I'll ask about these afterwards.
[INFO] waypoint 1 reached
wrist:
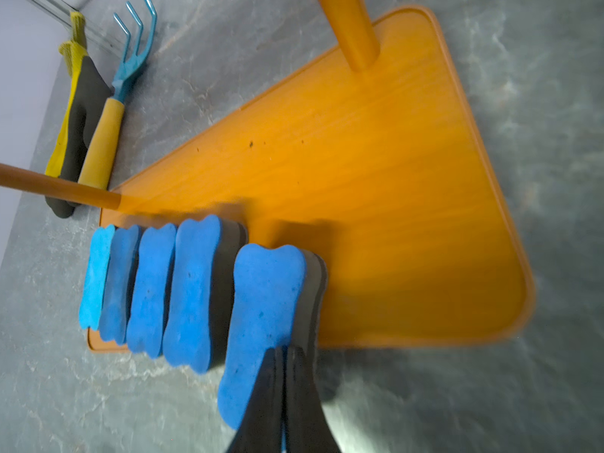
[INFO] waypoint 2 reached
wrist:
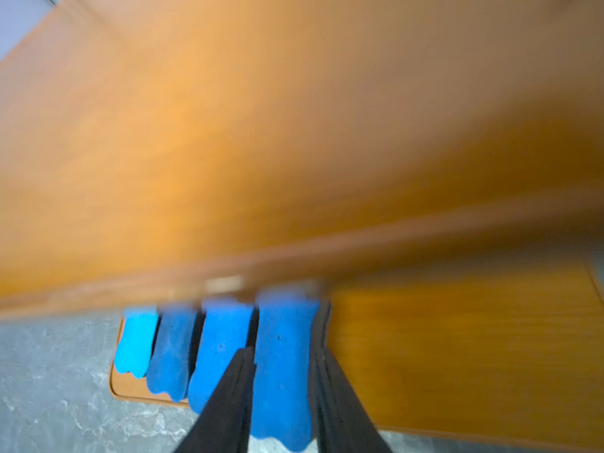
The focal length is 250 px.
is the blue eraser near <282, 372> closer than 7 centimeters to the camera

no

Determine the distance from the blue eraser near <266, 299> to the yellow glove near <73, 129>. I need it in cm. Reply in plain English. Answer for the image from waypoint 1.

Roughly 32.6 centimeters.

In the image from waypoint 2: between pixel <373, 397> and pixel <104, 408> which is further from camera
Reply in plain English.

Pixel <104, 408>, it's more distant.

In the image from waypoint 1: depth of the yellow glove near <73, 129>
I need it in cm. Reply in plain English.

26.6 centimeters.

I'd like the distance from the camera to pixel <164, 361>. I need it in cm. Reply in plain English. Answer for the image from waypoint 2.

Somewhere near 15.1 centimeters.

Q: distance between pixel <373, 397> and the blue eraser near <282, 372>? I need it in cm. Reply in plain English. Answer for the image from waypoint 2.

About 4.5 centimeters apart.

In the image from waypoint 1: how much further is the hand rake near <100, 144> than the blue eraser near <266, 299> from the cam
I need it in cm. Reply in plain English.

Looks like 14.7 centimeters.

